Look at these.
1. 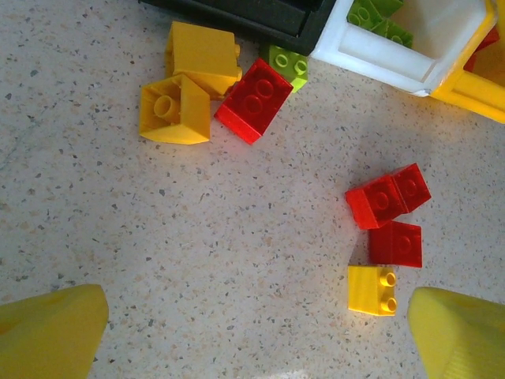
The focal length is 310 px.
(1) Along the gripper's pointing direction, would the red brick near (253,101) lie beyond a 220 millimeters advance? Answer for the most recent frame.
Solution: no
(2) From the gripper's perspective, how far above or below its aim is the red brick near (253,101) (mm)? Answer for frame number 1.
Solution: up: 33 millimeters
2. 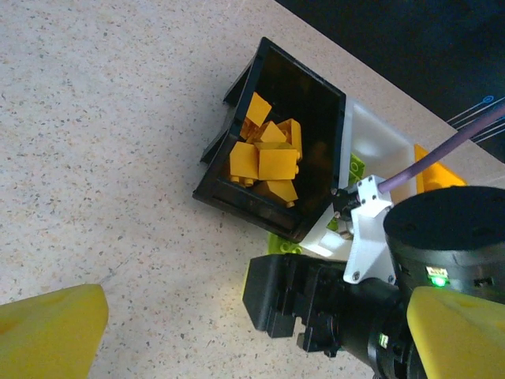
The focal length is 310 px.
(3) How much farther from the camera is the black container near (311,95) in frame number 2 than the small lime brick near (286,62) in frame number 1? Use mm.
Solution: 147 millimeters
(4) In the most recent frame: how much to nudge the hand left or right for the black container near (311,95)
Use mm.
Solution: right: 63 millimeters
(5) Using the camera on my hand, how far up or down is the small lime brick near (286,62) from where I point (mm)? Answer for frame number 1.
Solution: up: 54 millimeters
